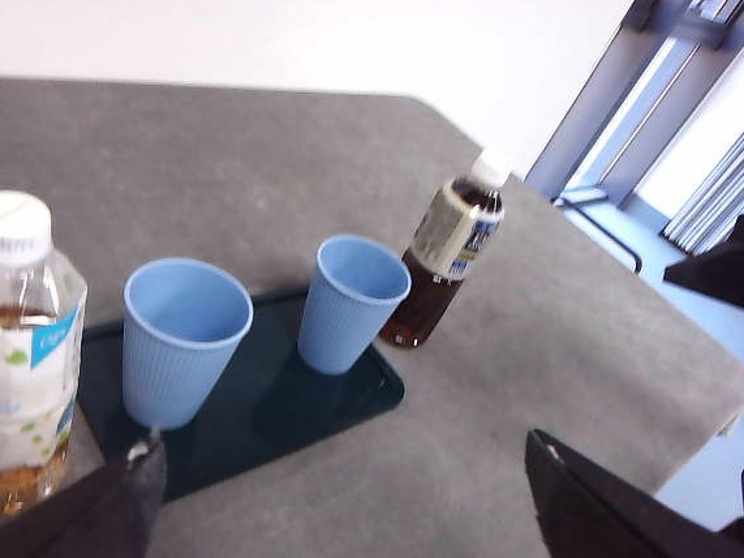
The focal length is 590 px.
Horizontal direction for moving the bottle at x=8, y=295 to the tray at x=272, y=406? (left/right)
right
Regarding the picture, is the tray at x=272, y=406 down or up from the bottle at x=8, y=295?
down
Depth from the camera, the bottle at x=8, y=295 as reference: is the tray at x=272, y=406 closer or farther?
farther
